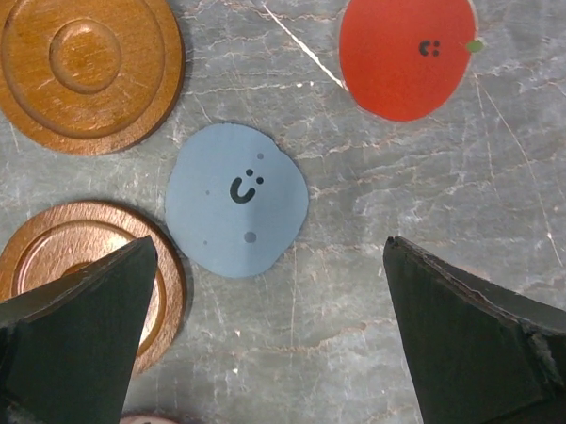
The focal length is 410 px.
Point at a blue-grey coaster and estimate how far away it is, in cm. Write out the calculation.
Location: (237, 188)
Edge pixels: (202, 264), (267, 136)
Apparent size = sqrt((267 - 202)^2 + (264 - 136)^2) = 144 px
True size ≈ 8.4 cm
Depth = focal length * true size / apparent size = 410 * 8.4 / 144 = 23.9 cm
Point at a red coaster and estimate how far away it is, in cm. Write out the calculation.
Location: (409, 42)
Edge pixels: (347, 8), (462, 78)
Apparent size = sqrt((462 - 347)^2 + (78 - 8)^2) = 135 px
True size ≈ 7.8 cm
Depth = focal length * true size / apparent size = 410 * 7.8 / 135 = 23.7 cm
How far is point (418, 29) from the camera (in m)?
0.23
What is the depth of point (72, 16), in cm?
22.3
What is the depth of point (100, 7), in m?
0.22
